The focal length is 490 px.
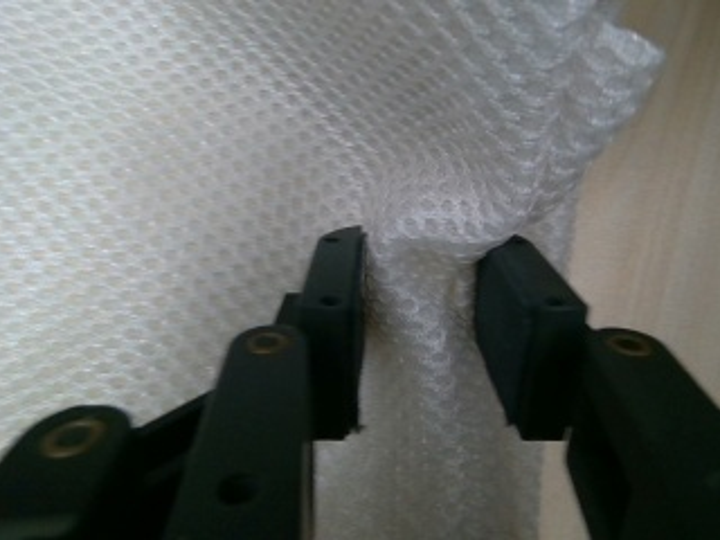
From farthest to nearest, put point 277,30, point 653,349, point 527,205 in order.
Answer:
point 277,30, point 527,205, point 653,349

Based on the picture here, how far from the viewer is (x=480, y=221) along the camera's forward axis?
0.268 feet

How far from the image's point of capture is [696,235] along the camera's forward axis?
0.118 metres

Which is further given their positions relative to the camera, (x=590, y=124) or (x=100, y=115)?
(x=100, y=115)

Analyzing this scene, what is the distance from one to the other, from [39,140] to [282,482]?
10.5cm

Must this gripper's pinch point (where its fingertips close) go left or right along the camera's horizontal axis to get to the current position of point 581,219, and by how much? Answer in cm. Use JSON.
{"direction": "right", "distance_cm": 4.0}

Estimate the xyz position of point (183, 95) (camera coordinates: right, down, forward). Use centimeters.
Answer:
(-3.9, -3.9, 11.2)

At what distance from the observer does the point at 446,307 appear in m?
0.090

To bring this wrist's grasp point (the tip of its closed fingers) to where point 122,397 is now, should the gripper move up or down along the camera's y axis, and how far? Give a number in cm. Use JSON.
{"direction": "down", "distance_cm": 2.4}

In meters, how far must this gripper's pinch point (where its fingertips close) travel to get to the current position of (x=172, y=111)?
0.069

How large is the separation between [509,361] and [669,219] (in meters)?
0.077

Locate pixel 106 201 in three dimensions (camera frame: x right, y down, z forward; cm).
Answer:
(-5.6, -1.5, 11.1)

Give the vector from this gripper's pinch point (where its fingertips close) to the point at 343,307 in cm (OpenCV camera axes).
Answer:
(-1.8, 0.3, -4.5)

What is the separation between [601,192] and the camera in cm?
12.1

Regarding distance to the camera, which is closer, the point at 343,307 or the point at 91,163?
the point at 343,307

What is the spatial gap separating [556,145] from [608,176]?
0.059 metres

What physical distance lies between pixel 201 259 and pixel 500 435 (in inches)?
2.78

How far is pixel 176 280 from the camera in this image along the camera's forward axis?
0.106 m

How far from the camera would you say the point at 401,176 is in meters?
0.096

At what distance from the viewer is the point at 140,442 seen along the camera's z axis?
0.057 metres

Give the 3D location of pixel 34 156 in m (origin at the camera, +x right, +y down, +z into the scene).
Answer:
(-0.072, -0.025, 0.112)

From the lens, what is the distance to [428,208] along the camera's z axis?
86mm

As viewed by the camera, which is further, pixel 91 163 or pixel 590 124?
pixel 91 163

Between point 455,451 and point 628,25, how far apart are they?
123mm

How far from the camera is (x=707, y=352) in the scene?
112 millimetres

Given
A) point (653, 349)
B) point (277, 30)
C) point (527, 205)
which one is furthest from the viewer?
point (277, 30)

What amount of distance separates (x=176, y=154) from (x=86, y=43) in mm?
33
